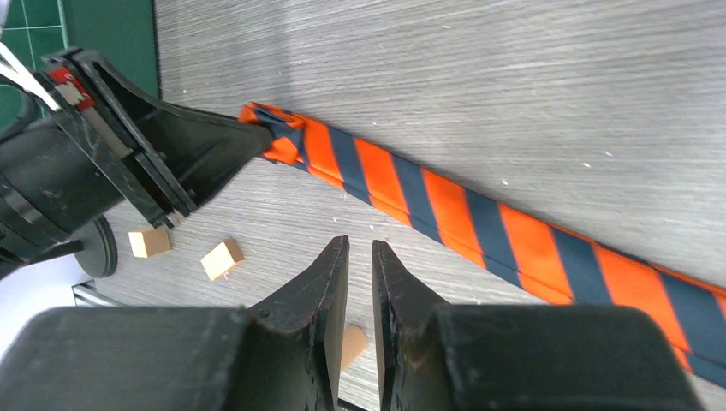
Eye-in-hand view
From the viewpoint of someone standing in front of the camera but facing away from the lens, on which side, right or left, does the wooden peg at (223, 257) sit relative to the orange-and-navy diagonally striped fabric necktie at (558, 265)? Answer: left
With the camera turning leftward, would whatever is at the centre of the current view leave the shot later or earlier than the wooden peg at (223, 257)? Answer: earlier
If the photo were rotated 180 degrees, which side would the orange-and-navy diagonally striped fabric necktie at (558, 265) end up on, left or right? Answer: left
Suppose a person claims the wooden peg at (223, 257) is farther from the lens than the orange-and-navy diagonally striped fabric necktie at (558, 265). Is that person right or wrong? Answer: right
